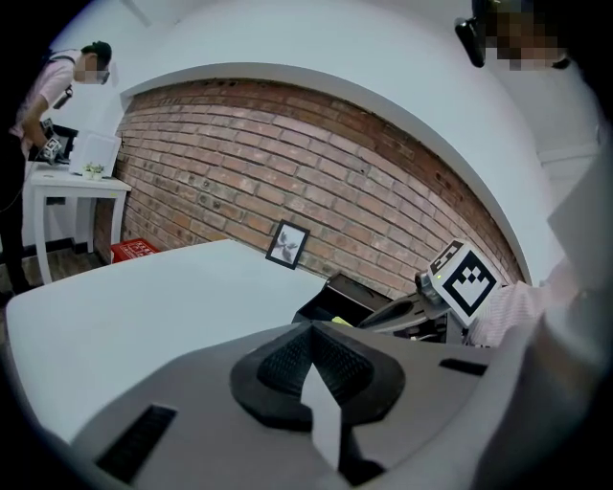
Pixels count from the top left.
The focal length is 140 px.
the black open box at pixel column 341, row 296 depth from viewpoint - 27 centimeters
